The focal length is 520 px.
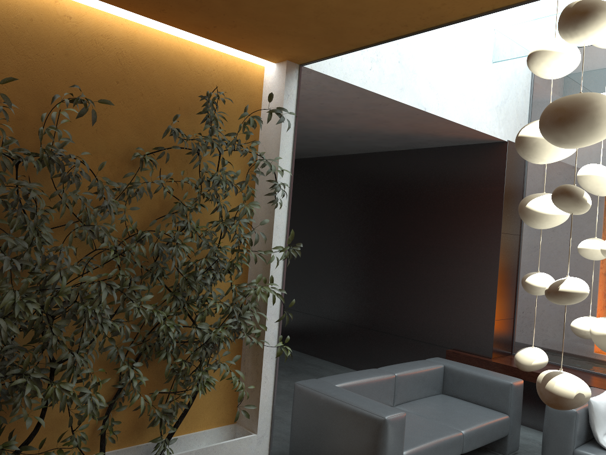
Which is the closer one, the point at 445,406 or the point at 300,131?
the point at 445,406

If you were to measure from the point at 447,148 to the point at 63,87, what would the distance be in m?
4.61

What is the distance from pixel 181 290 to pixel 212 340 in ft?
1.17

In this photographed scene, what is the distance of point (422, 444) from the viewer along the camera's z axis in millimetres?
3721

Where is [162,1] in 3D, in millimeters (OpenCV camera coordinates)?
(-763, -1226, 2850)

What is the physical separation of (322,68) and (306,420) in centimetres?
262

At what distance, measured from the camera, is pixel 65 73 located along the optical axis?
2.92 meters

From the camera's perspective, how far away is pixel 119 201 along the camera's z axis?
3.15 meters

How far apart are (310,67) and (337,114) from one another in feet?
4.45

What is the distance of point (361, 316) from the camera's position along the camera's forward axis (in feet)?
23.5

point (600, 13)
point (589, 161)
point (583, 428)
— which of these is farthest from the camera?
point (589, 161)

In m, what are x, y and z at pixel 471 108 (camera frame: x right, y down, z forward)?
(1.69, -1.20, 5.28)

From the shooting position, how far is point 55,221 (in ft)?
9.57

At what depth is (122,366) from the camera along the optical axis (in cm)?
290

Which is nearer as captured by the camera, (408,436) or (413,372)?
(408,436)

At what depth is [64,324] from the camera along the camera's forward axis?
8.39ft

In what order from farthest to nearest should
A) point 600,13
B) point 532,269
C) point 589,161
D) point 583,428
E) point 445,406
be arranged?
point 532,269 → point 589,161 → point 445,406 → point 583,428 → point 600,13

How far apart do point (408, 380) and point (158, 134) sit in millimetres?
3009

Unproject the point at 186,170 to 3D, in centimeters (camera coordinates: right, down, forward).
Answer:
(-77, -37, 344)

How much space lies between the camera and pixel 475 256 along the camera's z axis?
5974mm

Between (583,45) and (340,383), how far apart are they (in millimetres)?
3407

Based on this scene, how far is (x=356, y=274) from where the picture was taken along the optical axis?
23.9 ft

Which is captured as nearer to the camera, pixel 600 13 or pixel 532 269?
pixel 600 13
